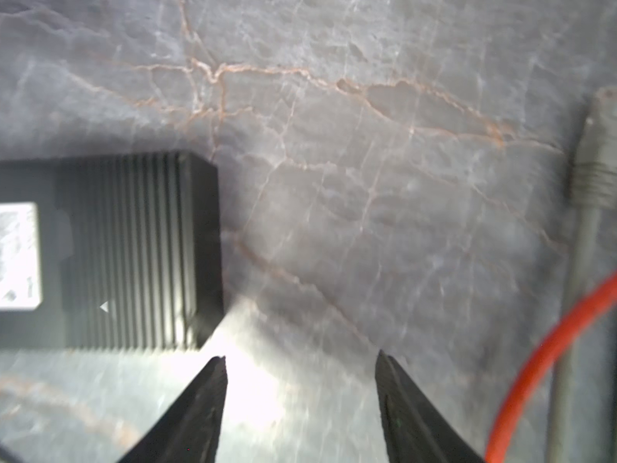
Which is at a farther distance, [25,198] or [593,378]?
[593,378]

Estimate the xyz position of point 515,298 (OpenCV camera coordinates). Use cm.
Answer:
(8.8, 2.7, 11.5)

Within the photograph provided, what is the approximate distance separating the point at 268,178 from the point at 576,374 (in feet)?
0.506

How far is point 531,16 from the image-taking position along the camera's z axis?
10.7 cm

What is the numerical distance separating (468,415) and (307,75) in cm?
15.6

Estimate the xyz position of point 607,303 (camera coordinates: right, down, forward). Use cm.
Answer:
(10.8, 2.4, 9.8)

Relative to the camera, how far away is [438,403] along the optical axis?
0.119 m

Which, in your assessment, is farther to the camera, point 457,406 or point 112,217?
point 457,406

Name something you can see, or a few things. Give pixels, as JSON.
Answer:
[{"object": "red cable", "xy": [552, 340]}]

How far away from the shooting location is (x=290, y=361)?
0.392ft

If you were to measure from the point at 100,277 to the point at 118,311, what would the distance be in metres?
0.013

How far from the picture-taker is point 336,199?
11.4cm

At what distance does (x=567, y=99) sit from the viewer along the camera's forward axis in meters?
0.109

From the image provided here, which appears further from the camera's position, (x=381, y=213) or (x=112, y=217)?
(x=381, y=213)

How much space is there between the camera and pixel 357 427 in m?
0.121

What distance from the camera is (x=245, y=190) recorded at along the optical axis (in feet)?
0.376

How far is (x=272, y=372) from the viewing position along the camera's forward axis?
12.0cm

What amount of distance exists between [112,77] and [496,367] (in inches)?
8.10
